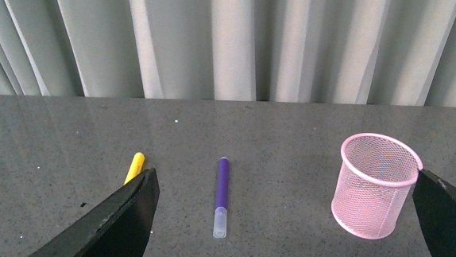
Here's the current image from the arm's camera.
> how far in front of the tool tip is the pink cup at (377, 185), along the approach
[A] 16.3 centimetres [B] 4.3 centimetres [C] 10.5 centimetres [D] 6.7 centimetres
[A]
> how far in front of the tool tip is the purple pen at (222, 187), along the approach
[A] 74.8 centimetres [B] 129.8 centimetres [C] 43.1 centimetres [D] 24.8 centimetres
[D]
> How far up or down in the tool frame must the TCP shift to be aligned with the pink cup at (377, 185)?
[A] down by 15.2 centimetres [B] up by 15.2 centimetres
[A]
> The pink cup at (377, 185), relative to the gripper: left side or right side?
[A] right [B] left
[A]
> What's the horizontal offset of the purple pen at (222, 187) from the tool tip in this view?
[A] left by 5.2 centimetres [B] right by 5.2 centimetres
[A]
